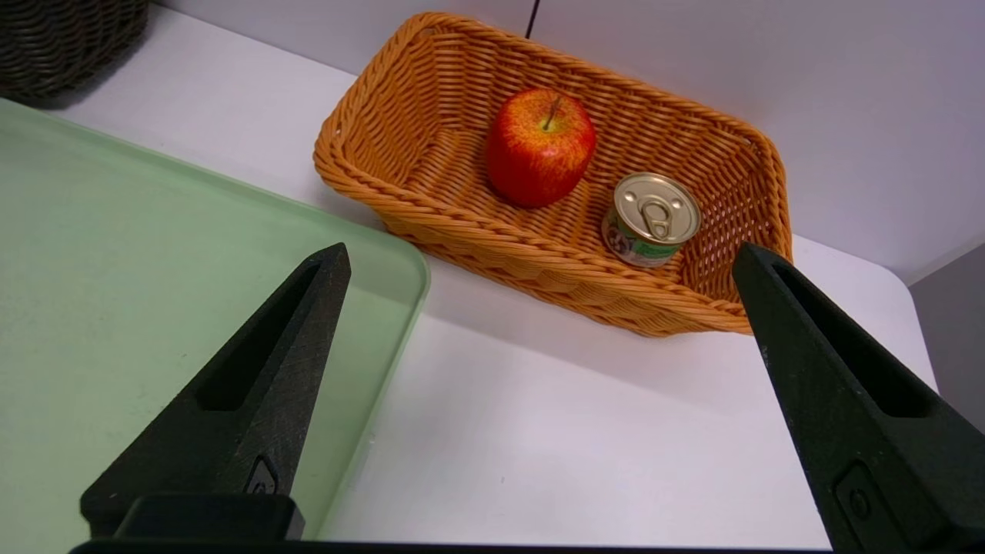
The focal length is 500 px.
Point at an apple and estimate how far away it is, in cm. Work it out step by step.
Position in the image: (542, 133)
Edge pixels: (516, 204), (560, 94)
Size in the image = sqrt((560 - 516)^2 + (204 - 94)^2) = 118 px
Physical size: about 8.3 cm
Depth = focal length * physical size / size in the image = 500 * 8.3 / 118 = 35.2 cm
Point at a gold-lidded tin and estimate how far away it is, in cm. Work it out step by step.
Position in the image: (651, 221)
Edge pixels: (616, 186), (678, 249)
Size in the image = sqrt((678 - 616)^2 + (249 - 186)^2) = 88 px
Physical size: about 6.5 cm
Depth = focal length * physical size / size in the image = 500 * 6.5 / 88 = 36.9 cm
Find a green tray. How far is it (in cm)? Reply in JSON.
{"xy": [151, 247], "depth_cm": 31.7}
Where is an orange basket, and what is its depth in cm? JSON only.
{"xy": [402, 139], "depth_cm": 36.9}
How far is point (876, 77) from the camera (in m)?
0.345
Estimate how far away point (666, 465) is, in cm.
31.3
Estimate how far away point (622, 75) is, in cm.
38.3
